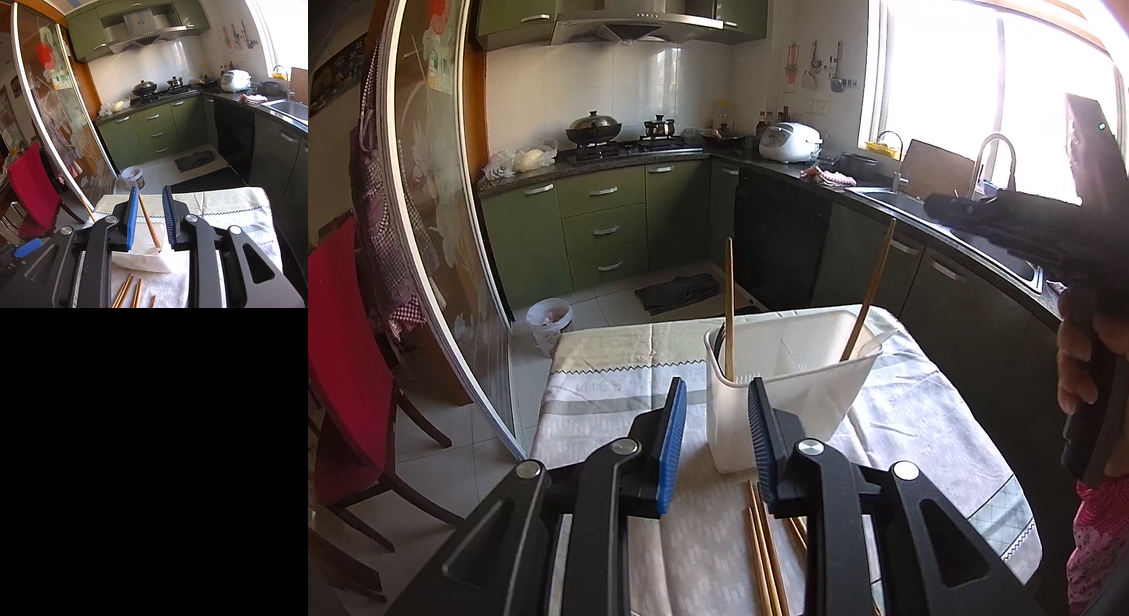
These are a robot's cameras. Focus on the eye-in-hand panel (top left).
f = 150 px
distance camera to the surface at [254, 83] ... 1.1 metres
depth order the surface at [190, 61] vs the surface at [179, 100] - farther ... The surface at [190, 61]
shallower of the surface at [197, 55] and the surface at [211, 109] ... The surface at [211, 109]
